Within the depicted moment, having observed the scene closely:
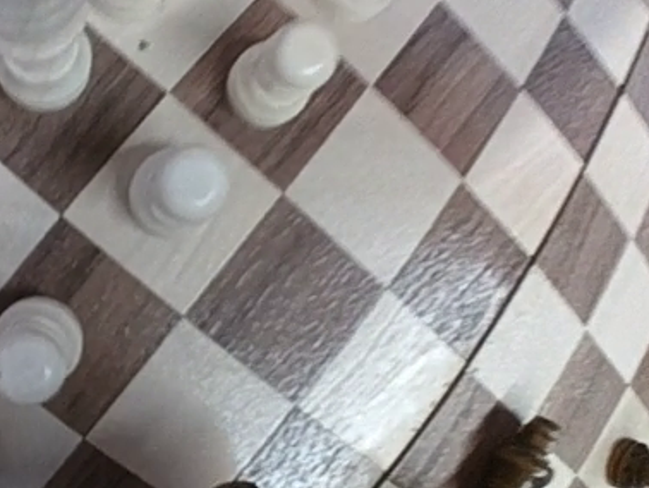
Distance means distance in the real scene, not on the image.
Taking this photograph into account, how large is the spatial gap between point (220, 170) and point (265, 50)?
0.023 metres

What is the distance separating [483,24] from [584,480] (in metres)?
0.128

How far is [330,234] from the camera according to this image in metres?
0.119

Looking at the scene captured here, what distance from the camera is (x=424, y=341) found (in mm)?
128

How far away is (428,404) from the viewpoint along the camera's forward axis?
0.424 ft

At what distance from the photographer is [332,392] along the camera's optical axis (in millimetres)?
120

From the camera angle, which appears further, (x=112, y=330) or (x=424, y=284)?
(x=424, y=284)

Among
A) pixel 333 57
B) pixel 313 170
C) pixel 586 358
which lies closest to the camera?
pixel 333 57

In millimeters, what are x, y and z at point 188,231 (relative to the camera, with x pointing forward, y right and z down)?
(108, -25, -2)

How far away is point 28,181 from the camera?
9.6 centimetres

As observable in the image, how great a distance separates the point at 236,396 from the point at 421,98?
74 mm

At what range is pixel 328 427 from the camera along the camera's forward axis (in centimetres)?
12.0

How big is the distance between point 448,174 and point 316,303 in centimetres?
4.2

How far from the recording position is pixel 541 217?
14.1 centimetres

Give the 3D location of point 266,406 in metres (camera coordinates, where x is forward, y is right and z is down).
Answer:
(0.115, -0.011, 0.032)

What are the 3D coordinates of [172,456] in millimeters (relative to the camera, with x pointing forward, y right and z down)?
(108, -29, 42)

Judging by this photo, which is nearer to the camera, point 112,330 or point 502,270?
point 112,330

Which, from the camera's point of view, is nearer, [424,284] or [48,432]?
[48,432]

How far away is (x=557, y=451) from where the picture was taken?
14.8 cm

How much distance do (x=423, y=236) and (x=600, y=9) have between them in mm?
92

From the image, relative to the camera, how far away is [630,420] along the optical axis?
0.527ft

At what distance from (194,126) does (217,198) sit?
3.0 centimetres

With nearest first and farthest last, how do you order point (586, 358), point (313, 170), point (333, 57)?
point (333, 57)
point (313, 170)
point (586, 358)
